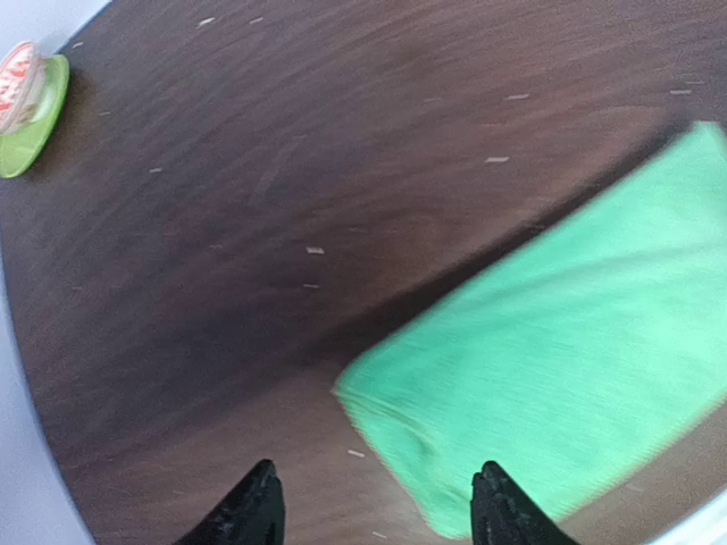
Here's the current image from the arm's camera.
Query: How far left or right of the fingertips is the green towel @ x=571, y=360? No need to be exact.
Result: right by 11 cm
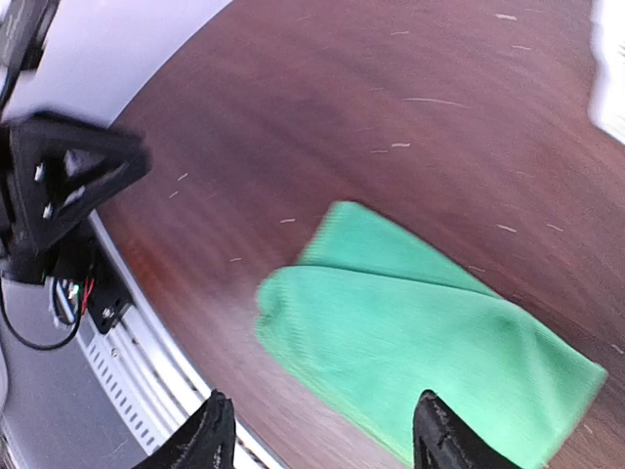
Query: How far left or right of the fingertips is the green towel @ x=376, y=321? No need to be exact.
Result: right by 5 cm
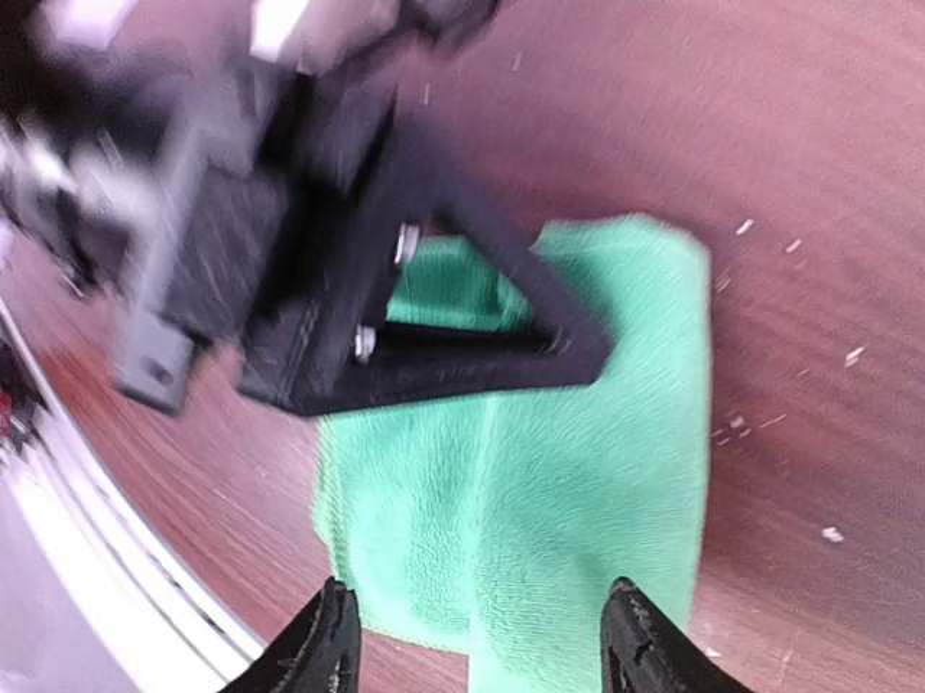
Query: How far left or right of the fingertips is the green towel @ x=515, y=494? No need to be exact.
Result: right by 1 cm
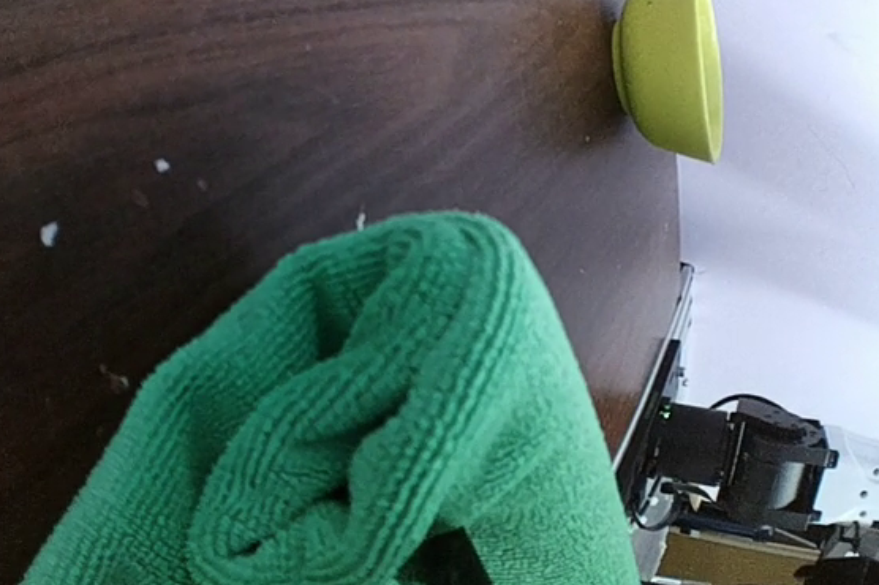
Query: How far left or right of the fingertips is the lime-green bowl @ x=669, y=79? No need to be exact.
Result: right by 13 cm
